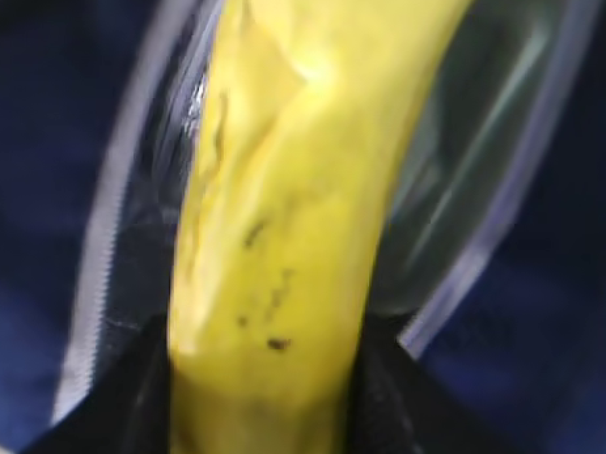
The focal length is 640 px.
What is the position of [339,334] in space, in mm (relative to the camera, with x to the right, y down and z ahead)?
(5, 16, 97)

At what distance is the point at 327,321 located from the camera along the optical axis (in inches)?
3.75

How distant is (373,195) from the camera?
92 mm

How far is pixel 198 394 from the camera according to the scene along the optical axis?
0.323ft

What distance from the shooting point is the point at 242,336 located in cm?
9.4

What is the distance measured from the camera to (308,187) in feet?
0.291

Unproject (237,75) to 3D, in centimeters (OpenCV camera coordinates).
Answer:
(-0.9, -2.1, 8.7)

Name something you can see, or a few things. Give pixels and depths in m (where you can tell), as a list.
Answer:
- banana (276, 233): 0.090 m
- lunch box (486, 101)

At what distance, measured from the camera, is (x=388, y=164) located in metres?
0.092

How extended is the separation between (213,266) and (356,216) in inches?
0.86

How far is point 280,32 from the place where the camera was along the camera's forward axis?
3.33 inches

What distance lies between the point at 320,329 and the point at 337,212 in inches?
0.70

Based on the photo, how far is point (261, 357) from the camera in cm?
9.5

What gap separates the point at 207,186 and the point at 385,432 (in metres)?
0.041

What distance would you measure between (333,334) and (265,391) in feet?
0.044
